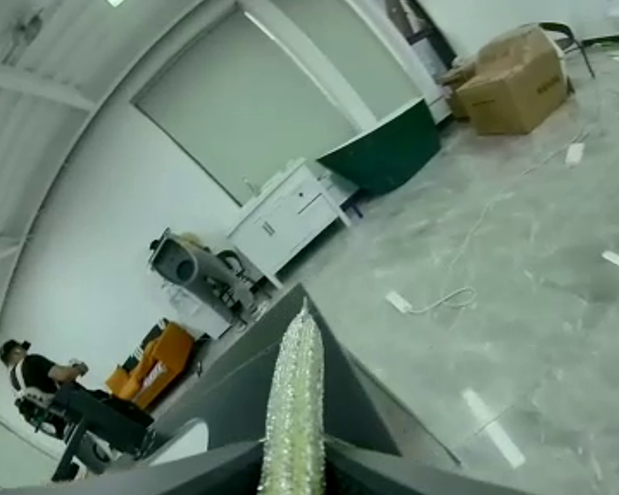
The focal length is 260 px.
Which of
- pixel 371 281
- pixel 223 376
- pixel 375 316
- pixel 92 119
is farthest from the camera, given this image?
pixel 92 119

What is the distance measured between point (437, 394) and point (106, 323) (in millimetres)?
3880

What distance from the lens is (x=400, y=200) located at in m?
2.275

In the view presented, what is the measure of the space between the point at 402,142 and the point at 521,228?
1.529 m

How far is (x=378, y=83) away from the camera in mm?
2943

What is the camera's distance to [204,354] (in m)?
2.801

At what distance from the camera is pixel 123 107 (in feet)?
8.132

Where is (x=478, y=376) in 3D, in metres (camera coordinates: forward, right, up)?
(0.749, 0.607, -0.419)

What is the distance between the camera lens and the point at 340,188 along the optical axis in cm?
298.7

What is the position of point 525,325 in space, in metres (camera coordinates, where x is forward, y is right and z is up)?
(0.775, 0.795, -0.235)

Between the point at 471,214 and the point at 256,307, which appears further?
the point at 256,307

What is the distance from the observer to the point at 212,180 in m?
2.863

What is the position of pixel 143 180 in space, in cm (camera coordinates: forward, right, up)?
(268.8, -183.6, 84.3)

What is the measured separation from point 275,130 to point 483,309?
271.6cm

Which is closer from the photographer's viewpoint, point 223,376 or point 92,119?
point 223,376

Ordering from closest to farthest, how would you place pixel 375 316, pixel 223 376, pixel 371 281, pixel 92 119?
pixel 223 376 → pixel 375 316 → pixel 371 281 → pixel 92 119

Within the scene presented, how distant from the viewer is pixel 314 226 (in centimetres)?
258.9

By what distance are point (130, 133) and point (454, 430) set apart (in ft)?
11.983

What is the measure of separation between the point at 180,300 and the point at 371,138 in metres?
2.537

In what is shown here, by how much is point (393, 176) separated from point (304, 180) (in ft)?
2.775

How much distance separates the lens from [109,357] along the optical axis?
2930 mm

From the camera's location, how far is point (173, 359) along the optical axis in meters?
2.532
